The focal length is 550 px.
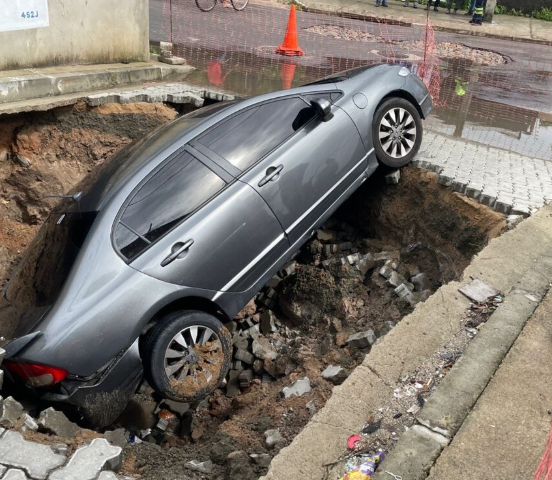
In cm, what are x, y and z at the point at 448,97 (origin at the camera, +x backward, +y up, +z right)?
(-925, 236, 284)

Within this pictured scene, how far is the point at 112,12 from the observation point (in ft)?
25.1

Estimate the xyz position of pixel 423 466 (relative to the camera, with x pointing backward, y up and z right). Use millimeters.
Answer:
(-2804, -1143, 746)

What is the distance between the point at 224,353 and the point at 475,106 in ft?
21.6

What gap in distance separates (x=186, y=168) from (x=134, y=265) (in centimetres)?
91

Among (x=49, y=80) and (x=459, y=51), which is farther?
(x=459, y=51)

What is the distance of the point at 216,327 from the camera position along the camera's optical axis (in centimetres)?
416

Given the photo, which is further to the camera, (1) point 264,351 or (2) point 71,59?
(2) point 71,59

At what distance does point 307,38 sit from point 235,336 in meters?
10.1

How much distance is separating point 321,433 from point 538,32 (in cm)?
1704

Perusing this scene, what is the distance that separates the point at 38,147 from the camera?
20.6ft

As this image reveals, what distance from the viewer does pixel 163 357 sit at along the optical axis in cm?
387

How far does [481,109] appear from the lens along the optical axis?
8.81 m

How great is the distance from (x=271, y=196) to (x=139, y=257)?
1.20 metres

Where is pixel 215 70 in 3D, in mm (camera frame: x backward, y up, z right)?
(-9094, 2787, -998)

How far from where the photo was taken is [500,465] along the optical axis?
2.79 m

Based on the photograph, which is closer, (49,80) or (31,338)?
(31,338)

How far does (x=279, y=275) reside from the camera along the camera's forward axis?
612 centimetres

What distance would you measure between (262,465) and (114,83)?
5.59 metres

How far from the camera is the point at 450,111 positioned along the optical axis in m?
8.40

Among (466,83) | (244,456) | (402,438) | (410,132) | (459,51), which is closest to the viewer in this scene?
(402,438)

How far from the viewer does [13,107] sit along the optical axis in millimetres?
5903

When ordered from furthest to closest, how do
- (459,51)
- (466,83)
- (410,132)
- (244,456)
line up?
1. (459,51)
2. (466,83)
3. (410,132)
4. (244,456)
